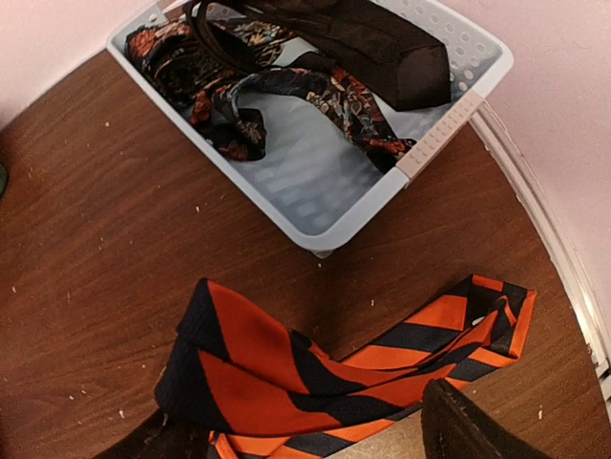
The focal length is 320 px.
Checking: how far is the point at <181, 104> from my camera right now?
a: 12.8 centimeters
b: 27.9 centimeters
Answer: b
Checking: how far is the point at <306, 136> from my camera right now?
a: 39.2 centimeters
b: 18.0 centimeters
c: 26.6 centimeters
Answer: c
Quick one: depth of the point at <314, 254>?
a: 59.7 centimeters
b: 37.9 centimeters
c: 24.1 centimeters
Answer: c
